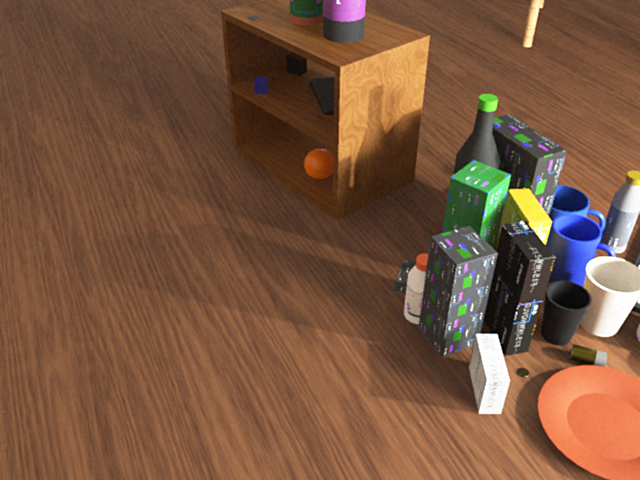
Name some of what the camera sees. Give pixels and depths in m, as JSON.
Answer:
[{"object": "mug", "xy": [573, 250], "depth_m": 1.106}]

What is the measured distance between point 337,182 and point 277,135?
14.09 inches

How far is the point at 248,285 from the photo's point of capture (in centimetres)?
116.4

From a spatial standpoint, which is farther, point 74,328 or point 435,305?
point 74,328

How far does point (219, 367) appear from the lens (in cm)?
101.5

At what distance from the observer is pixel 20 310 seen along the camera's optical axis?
43.83 inches

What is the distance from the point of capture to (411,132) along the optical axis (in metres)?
1.337

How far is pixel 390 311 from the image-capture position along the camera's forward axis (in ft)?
3.650

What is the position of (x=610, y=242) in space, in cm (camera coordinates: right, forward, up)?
(54.5, 122.7, -0.5)

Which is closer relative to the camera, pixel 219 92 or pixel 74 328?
pixel 74 328

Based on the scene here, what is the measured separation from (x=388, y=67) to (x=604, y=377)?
0.640 metres

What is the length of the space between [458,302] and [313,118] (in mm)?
519

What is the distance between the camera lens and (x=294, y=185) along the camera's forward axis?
4.563ft

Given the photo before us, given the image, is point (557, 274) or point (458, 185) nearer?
point (458, 185)

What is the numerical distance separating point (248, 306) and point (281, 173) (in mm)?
403

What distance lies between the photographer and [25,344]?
1052 millimetres

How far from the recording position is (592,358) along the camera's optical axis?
1.003 m

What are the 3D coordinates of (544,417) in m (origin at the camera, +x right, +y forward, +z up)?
(0.317, 0.924, -0.251)
